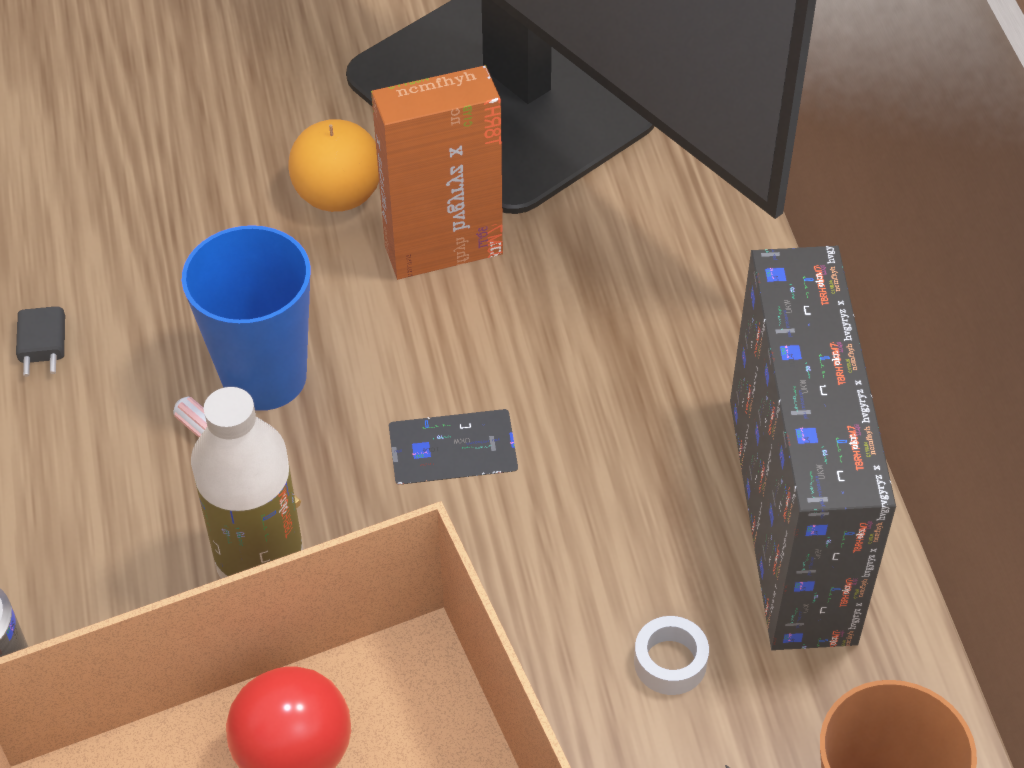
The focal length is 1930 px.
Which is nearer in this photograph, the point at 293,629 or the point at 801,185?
the point at 293,629

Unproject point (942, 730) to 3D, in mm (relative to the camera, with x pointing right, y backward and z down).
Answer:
(255, -1142, 205)

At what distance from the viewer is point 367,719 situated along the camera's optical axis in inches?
48.06

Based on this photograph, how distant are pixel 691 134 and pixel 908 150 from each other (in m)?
0.307

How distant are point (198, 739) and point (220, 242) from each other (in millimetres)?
340

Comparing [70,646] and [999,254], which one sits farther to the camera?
[999,254]

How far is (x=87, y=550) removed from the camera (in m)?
1.302

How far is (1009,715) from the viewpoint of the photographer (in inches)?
62.78

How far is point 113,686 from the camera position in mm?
1180

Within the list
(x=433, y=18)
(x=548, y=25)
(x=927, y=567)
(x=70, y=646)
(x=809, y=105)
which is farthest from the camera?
(x=809, y=105)

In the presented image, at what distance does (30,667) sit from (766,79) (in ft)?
1.946

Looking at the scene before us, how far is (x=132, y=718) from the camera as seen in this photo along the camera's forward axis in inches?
47.93

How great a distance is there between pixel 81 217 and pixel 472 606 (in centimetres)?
51.4

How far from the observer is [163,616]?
1.145 metres

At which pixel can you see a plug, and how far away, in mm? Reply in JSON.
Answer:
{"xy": [40, 336], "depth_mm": 1395}

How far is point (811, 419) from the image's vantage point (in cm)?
116.2

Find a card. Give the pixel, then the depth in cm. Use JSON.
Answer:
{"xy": [452, 446], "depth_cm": 135.2}

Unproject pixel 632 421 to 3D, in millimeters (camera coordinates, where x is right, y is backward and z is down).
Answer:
(85, -1365, 27)

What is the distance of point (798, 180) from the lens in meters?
1.918
